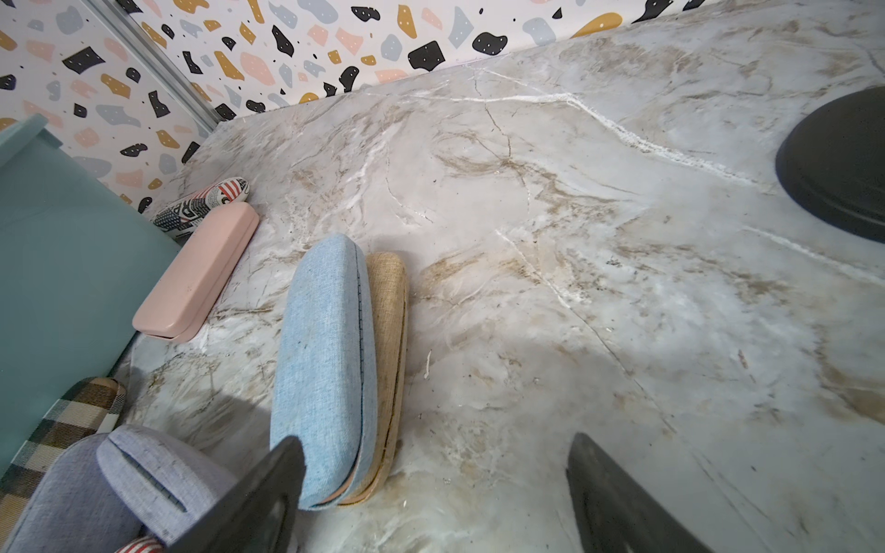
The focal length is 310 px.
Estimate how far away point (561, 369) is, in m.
0.19
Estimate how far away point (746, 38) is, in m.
0.28
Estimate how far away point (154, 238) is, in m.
0.37
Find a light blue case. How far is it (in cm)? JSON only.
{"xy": [326, 365], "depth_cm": 16.4}
